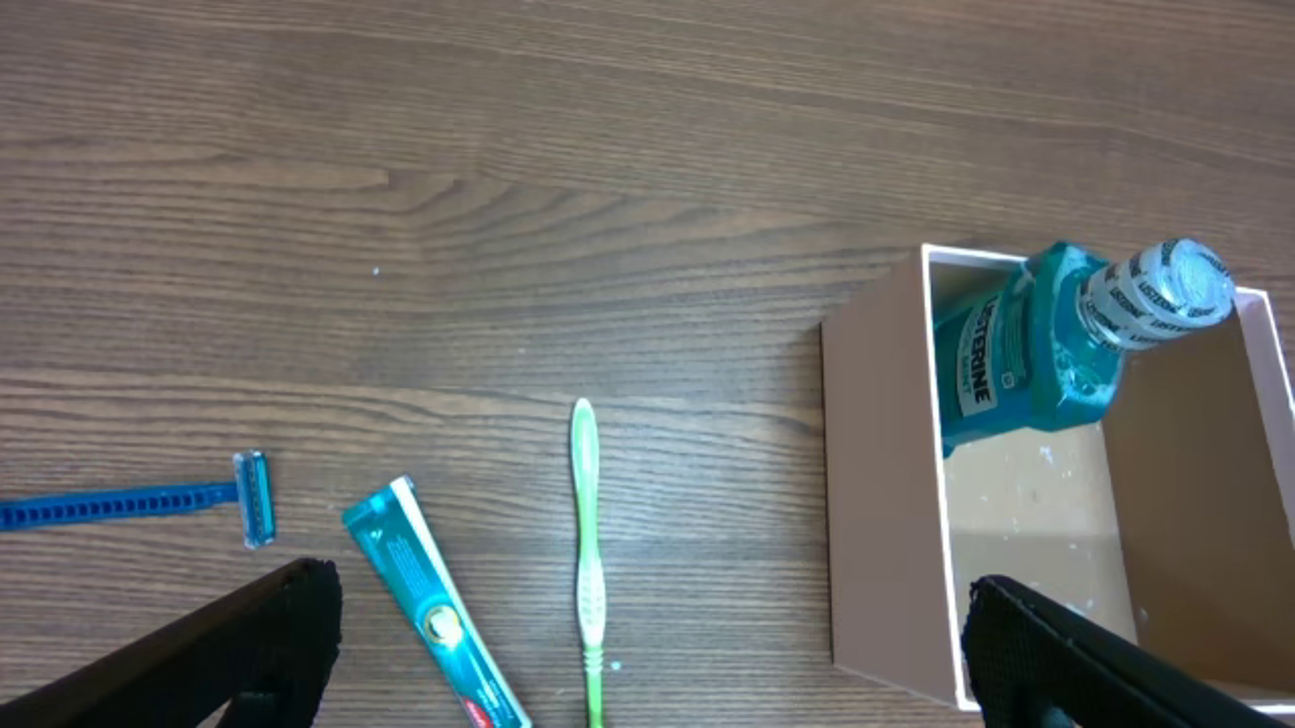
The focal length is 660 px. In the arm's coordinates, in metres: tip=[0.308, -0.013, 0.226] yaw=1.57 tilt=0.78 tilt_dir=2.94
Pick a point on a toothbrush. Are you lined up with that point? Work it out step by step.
Toothbrush: at (589, 567)
Where the gripper would land, going straight down: (550, 578)
Offset right in the picture ≈ 0.018 m
Offset up in the picture ≈ 0.005 m
Picture right, in the arm's axes = (cos(yaw), sin(yaw)) = (cos(1.57), sin(1.57)) = (0.001, 1.000)
Picture up, in the arm's axes = (-sin(yaw), cos(yaw)) = (-1.000, 0.001)
Move = offset right * picture right + offset up * picture up = 0.018 * (0.001, 1.000) + 0.005 * (-1.000, 0.001) = (-0.005, 0.018) m
New position = tip + move = (0.308, -0.013) + (-0.005, 0.018) = (0.303, 0.005) m
Length of the move = sqrt((-0.005)^2 + 0.018^2) = 0.019 m
Lined up (within 0.02 m)? 0.019 < 0.02, so yes
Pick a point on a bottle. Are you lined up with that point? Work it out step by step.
Bottle: at (1032, 352)
Where the gripper would land, going straight down: (550, 578)
Offset right in the picture ≈ 0.175 m
Offset up in the picture ≈ 0.086 m
Picture right, in the arm's axes = (cos(yaw), sin(yaw)) = (cos(1.57), sin(1.57)) = (0.001, 1.000)
Picture up, in the arm's axes = (-sin(yaw), cos(yaw)) = (-1.000, 0.001)
Move = offset right * picture right + offset up * picture up = 0.175 * (0.001, 1.000) + 0.086 * (-1.000, 0.001) = (-0.086, 0.175) m
New position = tip + move = (0.308, -0.013) + (-0.086, 0.175) = (0.222, 0.162) m
Length of the move = sqrt((-0.086)^2 + 0.175^2) = 0.195 m
Lined up (within 0.02 m)? 0.195 >= 0.02, so no
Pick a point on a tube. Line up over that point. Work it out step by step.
Tube: at (427, 609)
Where the gripper would land, going straight down: (550, 578)
Offset right in the picture ≈ -0.054 m
Offset up in the picture ≈ -0.014 m
Picture right, in the arm's axes = (cos(yaw), sin(yaw)) = (cos(1.57), sin(1.57)) = (0.001, 1.000)
Picture up, in the arm's axes = (-sin(yaw), cos(yaw)) = (-1.000, 0.001)
Move = offset right * picture right + offset up * picture up = -0.054 * (0.001, 1.000) + (-0.014) * (-1.000, 0.001) = (0.014, -0.054) m
New position = tip + move = (0.308, -0.013) + (0.014, -0.054) = (0.322, -0.067) m
Length of the move = sqrt(0.014^2 + (-0.054)^2) = 0.056 m
Lined up before the move (within 0.02 m)? 0.056 >= 0.02, so no
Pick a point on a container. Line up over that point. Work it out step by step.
Container: at (891, 508)
Where the gripper would land, going straight down: (550, 578)
Offset right in the picture ≈ 0.143 m
Offset up in the picture ≈ 0.030 m
Picture right, in the arm's axes = (cos(yaw), sin(yaw)) = (cos(1.57), sin(1.57)) = (0.001, 1.000)
Picture up, in the arm's axes = (-sin(yaw), cos(yaw)) = (-1.000, 0.001)
Move = offset right * picture right + offset up * picture up = 0.143 * (0.001, 1.000) + 0.030 * (-1.000, 0.001) = (-0.030, 0.143) m
New position = tip + move = (0.308, -0.013) + (-0.030, 0.143) = (0.278, 0.130) m
Length of the move = sqrt((-0.030)^2 + 0.143^2) = 0.146 m
Lined up before the move (within 0.02 m)? 0.146 >= 0.02, so no
